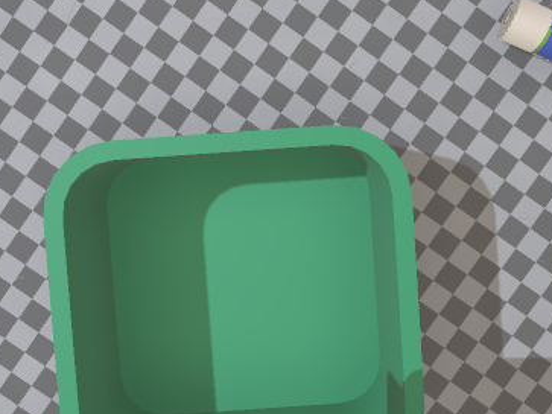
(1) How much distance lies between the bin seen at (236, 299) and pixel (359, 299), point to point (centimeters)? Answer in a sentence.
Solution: The direct distance between the bin seen at (236, 299) and pixel (359, 299) works out to 6.0 cm.
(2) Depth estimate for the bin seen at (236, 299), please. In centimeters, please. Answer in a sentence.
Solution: The bin seen at (236, 299) has a depth from the camera of 32.3 cm.
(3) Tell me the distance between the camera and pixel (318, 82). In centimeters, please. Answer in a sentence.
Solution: The distance between the camera and pixel (318, 82) comes out to 31.8 cm.
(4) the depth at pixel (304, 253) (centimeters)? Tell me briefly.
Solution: Pixel (304, 253) appears at a camera distance of 32.1 cm.
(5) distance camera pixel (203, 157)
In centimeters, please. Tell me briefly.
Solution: Pixel (203, 157) sits 31.8 cm from the camera.
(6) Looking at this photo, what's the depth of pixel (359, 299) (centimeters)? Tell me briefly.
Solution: The camera sees pixel (359, 299) at a depth of 32.2 cm.
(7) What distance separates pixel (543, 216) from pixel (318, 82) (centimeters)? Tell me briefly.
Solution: The distance separating pixel (543, 216) and pixel (318, 82) is roughly 12.9 cm.
